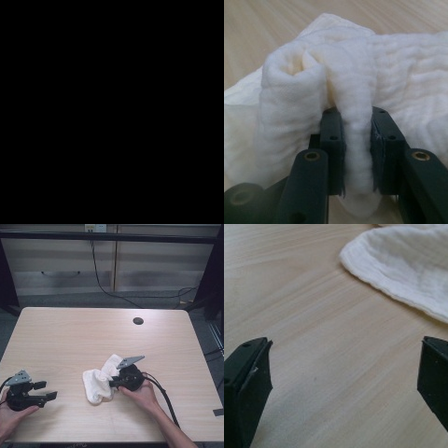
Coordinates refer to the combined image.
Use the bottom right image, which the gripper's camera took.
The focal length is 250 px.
line length point (377, 368) to the cloth @ (426, 270) - 11.9 cm
point (260, 409) vs the cloth @ (426, 270) nearer camera - point (260, 409)
further back: point (386, 302) or point (384, 389) - point (386, 302)
distance point (384, 389) to point (386, 302) - 7.9 cm
camera-to-point (306, 383) distance - 14.5 cm
depth to point (438, 356) - 8.9 cm
point (447, 225) depth estimate - 21.8 cm
range to point (377, 368) - 16.5 cm
